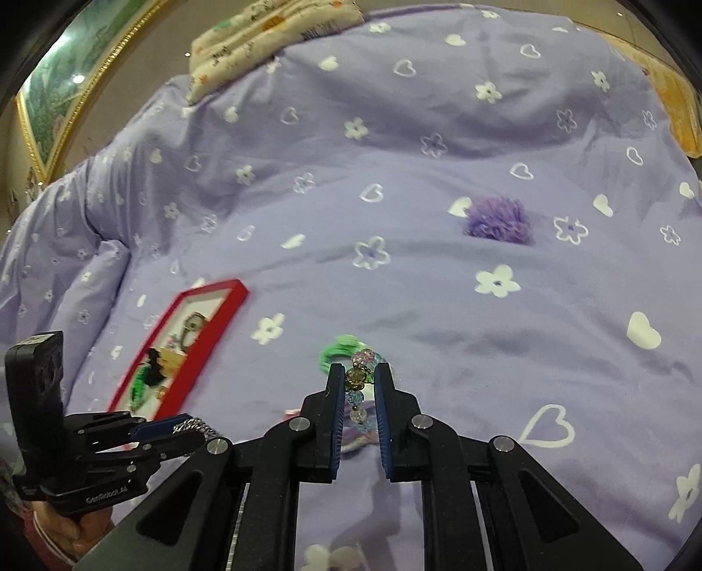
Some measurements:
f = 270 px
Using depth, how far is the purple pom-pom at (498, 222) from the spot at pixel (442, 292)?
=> My estimate is 9.9 centimetres.
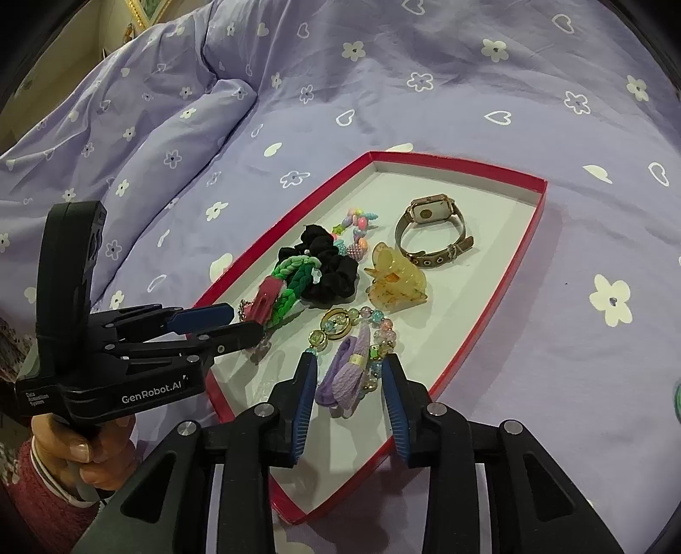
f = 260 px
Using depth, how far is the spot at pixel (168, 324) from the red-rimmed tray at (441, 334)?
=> My estimate is 19.5 centimetres.
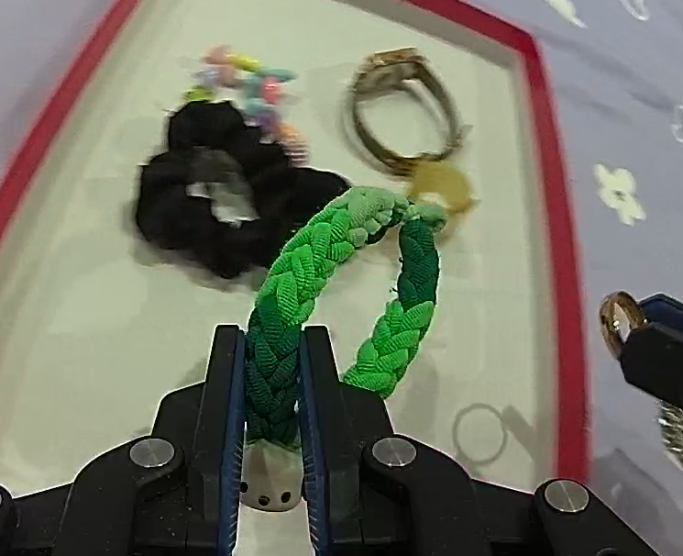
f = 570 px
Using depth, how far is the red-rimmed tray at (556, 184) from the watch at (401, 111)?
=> My estimate is 8.4 centimetres.
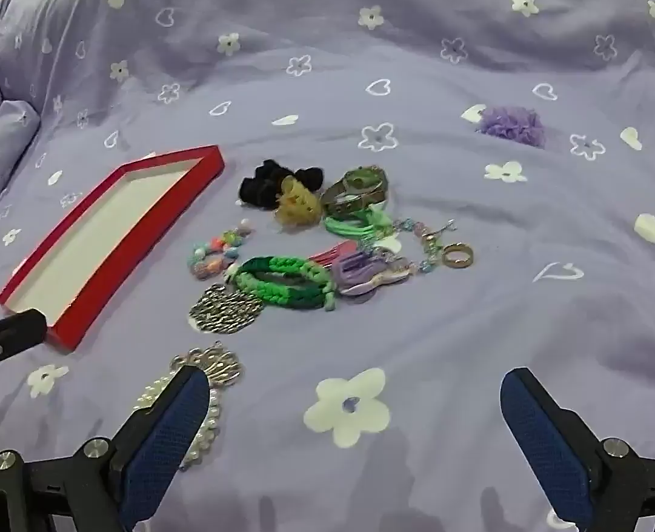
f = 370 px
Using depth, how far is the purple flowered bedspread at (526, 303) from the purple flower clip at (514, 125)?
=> My estimate is 24.0 centimetres.
